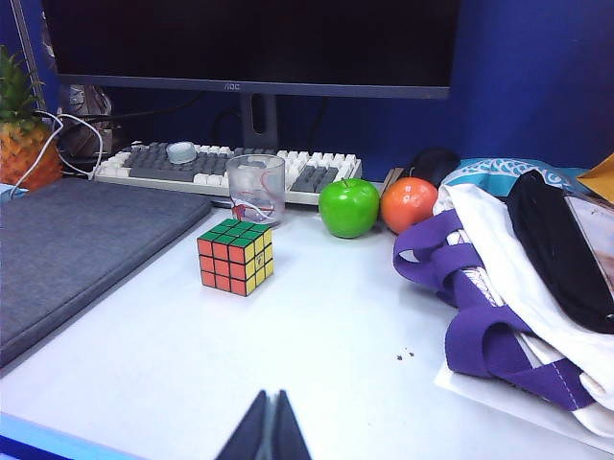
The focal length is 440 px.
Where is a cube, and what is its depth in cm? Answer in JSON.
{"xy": [235, 249], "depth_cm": 43.4}
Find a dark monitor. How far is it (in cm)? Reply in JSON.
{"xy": [382, 48], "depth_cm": 57.0}
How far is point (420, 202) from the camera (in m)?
0.538
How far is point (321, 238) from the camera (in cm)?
58.0
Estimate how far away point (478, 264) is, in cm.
39.0
